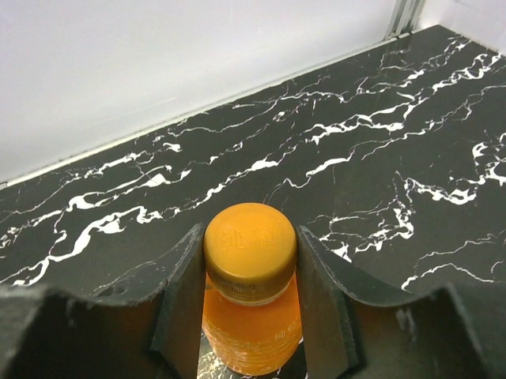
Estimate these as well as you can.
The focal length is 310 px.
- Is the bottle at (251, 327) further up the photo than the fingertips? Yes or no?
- No
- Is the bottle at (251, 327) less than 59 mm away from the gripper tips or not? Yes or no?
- Yes
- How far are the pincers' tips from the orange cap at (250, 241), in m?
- About 0.025 m
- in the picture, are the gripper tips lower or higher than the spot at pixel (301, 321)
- Higher
